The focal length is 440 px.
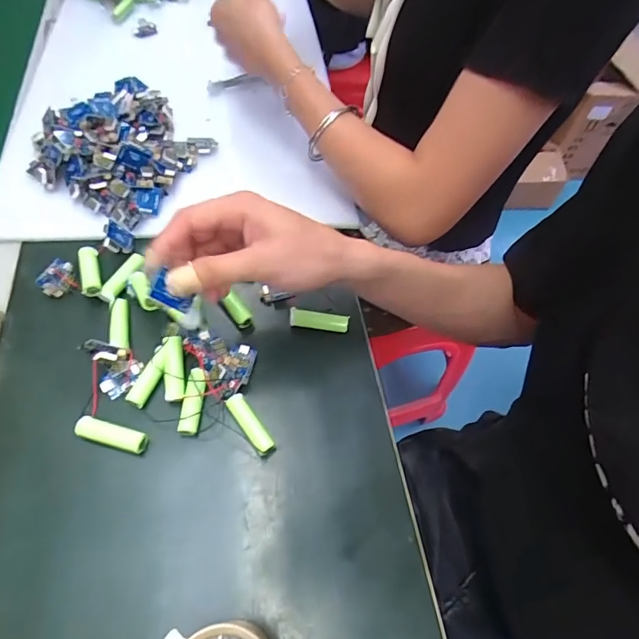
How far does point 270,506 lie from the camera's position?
31.2cm

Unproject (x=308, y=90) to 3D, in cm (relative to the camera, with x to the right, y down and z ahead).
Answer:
(-1.1, -21.8, 41.9)

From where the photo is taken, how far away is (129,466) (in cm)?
32.6

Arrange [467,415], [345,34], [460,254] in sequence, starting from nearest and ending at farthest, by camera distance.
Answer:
[460,254], [345,34], [467,415]

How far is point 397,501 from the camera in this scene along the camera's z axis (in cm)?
31.9

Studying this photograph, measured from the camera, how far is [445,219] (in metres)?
0.42

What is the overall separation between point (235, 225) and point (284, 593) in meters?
0.24

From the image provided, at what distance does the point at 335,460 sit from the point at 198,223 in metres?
0.20

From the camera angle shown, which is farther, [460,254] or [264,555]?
[460,254]

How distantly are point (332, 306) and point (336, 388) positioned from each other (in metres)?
0.07

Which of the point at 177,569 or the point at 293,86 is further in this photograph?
the point at 293,86

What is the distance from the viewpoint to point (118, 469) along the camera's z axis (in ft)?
1.07

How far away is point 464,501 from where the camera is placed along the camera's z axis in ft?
1.53

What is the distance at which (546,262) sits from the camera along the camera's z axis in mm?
400

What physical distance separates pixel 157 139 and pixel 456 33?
13.66 inches

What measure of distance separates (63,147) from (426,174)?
350mm

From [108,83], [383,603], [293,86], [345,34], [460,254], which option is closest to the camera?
[383,603]

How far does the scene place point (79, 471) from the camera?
331 millimetres

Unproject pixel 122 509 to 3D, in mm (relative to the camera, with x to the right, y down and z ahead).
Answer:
(-139, 134, 310)

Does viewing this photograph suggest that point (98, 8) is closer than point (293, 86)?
No

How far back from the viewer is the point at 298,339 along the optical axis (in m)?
0.41

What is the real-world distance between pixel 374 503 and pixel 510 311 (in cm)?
22.4

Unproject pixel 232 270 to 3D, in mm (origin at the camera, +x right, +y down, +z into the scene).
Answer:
(-55, -31, 280)
